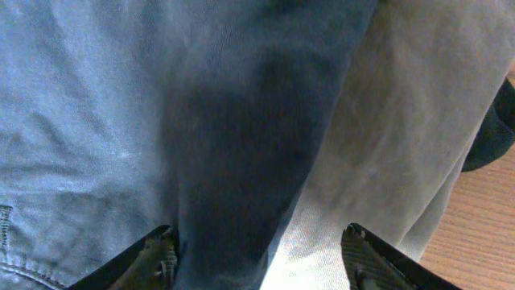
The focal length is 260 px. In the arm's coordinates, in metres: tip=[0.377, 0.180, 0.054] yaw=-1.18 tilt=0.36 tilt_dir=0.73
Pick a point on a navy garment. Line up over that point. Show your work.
Navy garment: at (170, 95)
Where the gripper would land: (259, 229)
Offset right in the image ≈ -0.035 m
Offset up in the image ≈ 0.051 m
Image right, in the arm's axes = (cos(yaw), sin(yaw)) = (cos(-1.18), sin(-1.18)) = (0.381, -0.925)
Image up, in the arm's axes = (-sin(yaw), cos(yaw)) = (0.925, 0.381)
Move = offset right × image right + offset up × image up = -0.035 × (0.381, -0.925) + 0.051 × (0.925, 0.381) = (0.034, 0.052) m
Target = tip + move = (0.377, 0.180) + (0.034, 0.052) = (0.411, 0.232) m
Distance to move = √(0.034² + 0.052²) = 0.062 m
Lined up before the move (within 0.02 m)? 0.062 ≥ 0.02, so no
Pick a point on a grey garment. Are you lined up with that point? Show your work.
Grey garment: at (431, 61)
Where the gripper would land: (259, 229)
Offset right in the image ≈ 0.065 m
Offset up in the image ≈ 0.065 m
Image right, in the arm's axes = (cos(yaw), sin(yaw)) = (cos(-1.18), sin(-1.18)) = (0.381, -0.925)
Image up, in the arm's axes = (-sin(yaw), cos(yaw)) = (0.925, 0.381)
Move = offset right × image right + offset up × image up = 0.065 × (0.381, -0.925) + 0.065 × (0.925, 0.381) = (0.085, -0.035) m
Target = tip + move = (0.377, 0.180) + (0.085, -0.035) = (0.462, 0.145) m
Distance to move = √(0.085² + (-0.035)²) = 0.092 m
Lined up (within 0.02 m)? 0.092 ≥ 0.02, so no
